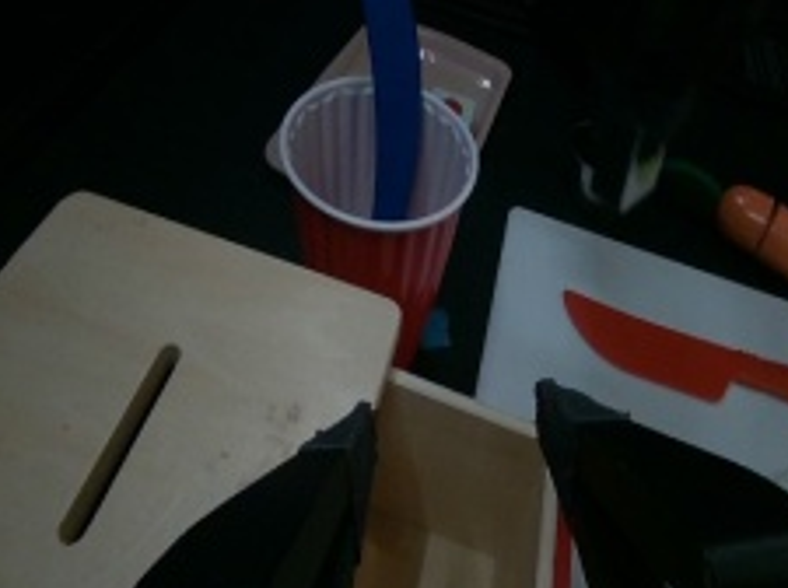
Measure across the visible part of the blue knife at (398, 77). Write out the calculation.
Real size ≈ 2.2 cm
Edge pixels: (371, 79), (417, 76)
Size in pixels = sqrt((417 - 371)^2 + (79 - 76)^2) = 46 px
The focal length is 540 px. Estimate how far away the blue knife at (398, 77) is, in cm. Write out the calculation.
Distance from the camera = focal length * real size / size in pixels = 540 * 2.2 / 46 = 25.8 cm
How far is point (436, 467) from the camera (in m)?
0.215
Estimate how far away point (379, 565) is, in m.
0.237
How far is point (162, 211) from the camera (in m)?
0.342
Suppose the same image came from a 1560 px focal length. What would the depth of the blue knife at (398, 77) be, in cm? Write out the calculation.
Distance from the camera = focal length * real size / size in pixels = 1560 * 2.2 / 46 = 74.6 cm
